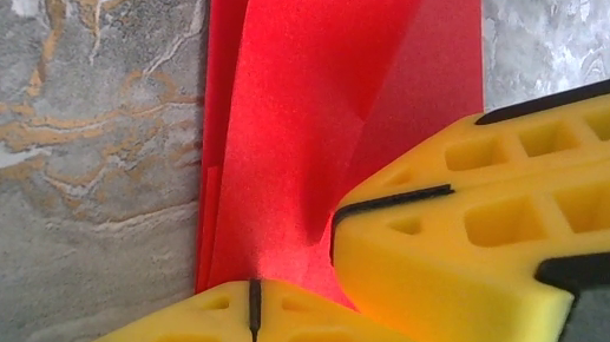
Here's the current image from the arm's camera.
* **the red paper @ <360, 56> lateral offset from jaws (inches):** right 1
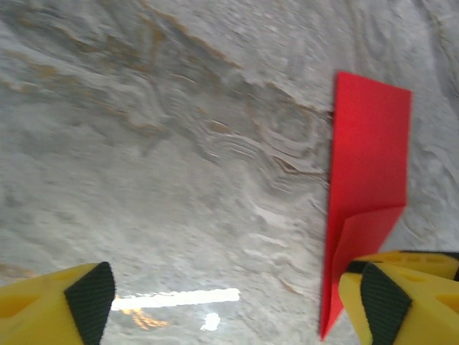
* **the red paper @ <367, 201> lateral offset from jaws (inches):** right 4
